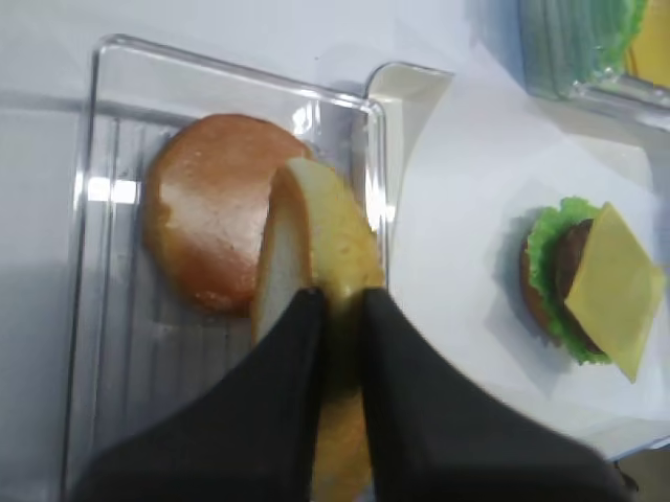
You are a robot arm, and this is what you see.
### I want to know how far the spot at <295, 29> is from the camera.
0.293 metres

### What's the depth of the spot at <161, 264> in this frame?
0.215 metres

### In this picture, how far from the camera is the spot at <311, 116>?
0.289 metres

